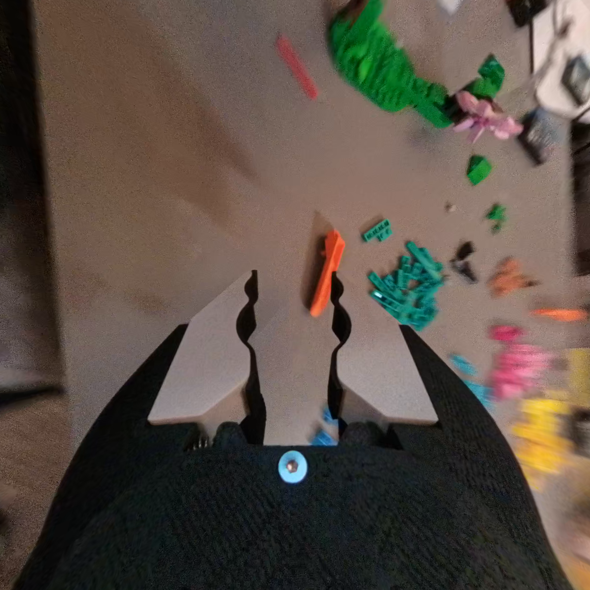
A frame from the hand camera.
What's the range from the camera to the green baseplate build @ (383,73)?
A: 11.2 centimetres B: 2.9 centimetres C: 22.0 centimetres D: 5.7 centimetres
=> C
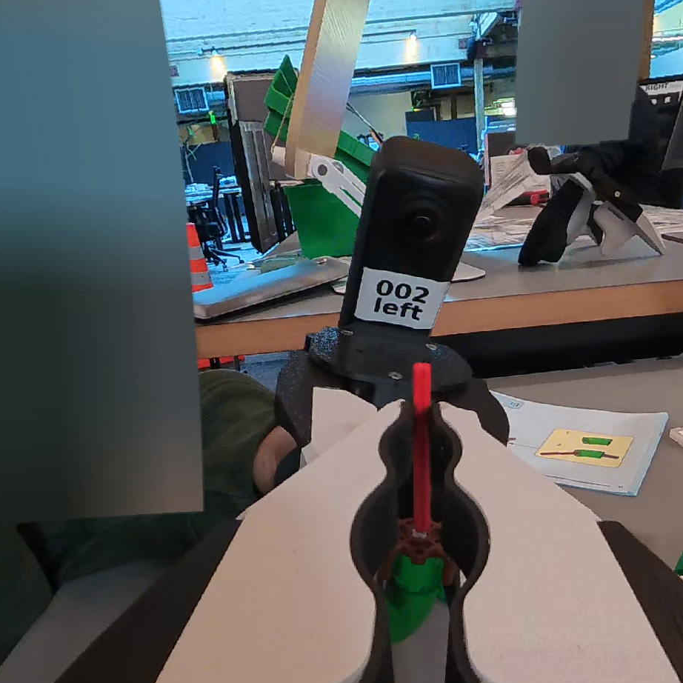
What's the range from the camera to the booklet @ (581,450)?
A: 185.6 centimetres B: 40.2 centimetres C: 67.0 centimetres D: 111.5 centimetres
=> B
